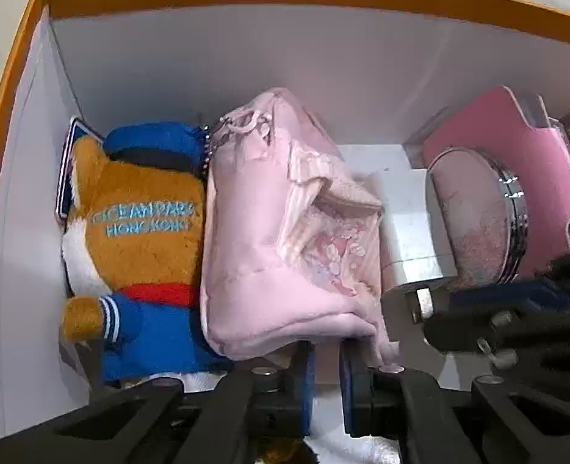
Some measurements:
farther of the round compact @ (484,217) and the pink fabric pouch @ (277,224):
the round compact
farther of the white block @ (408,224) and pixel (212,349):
the white block @ (408,224)
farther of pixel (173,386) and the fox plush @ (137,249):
the fox plush @ (137,249)
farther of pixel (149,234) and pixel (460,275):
pixel (460,275)
